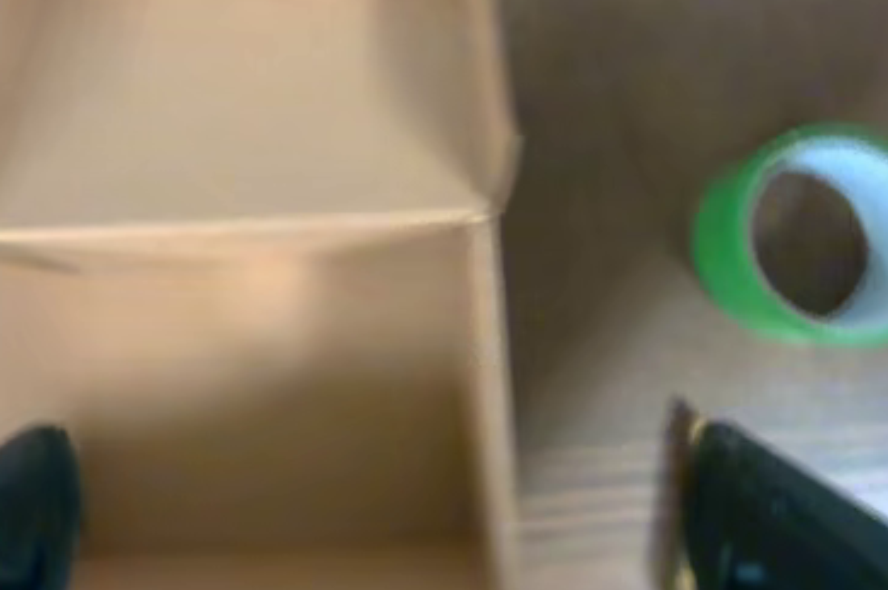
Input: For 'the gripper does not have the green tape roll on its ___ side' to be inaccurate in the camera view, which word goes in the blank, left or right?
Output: Right.
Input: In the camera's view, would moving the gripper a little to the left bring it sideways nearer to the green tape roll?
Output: No.
